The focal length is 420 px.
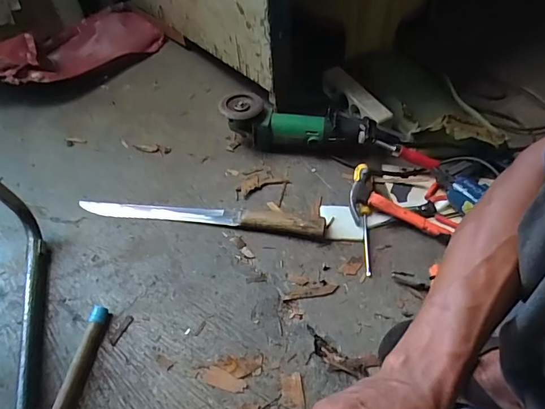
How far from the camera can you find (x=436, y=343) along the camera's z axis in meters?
0.32

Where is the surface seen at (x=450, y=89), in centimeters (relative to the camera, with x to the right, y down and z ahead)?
(38.2, -24.7, 89.5)

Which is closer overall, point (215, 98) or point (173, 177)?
point (173, 177)

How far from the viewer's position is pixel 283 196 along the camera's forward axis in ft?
2.48

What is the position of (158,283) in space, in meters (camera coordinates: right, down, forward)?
(-0.177, 0.122, 0.644)

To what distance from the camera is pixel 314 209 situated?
0.73 meters

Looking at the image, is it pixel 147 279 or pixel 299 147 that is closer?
pixel 147 279

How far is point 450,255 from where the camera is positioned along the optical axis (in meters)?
0.36

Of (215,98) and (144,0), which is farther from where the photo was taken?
(144,0)

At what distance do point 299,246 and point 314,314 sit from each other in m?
0.12

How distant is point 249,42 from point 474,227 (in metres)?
0.59

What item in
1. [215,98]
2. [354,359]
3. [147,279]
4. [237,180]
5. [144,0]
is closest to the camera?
[354,359]

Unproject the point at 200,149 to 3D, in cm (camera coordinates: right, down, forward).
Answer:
(-14.1, -10.8, 82.0)

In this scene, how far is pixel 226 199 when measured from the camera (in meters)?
0.74

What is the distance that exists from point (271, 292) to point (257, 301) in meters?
0.03

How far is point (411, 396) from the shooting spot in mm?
296

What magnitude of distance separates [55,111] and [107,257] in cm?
40.5

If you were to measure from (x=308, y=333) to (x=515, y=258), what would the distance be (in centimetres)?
32.9

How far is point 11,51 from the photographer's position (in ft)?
2.83

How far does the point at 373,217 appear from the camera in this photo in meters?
0.72

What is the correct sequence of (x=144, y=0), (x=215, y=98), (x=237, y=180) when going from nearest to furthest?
(x=237, y=180) → (x=215, y=98) → (x=144, y=0)

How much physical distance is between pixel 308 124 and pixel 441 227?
299mm

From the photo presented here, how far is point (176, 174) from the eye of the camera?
0.78 meters
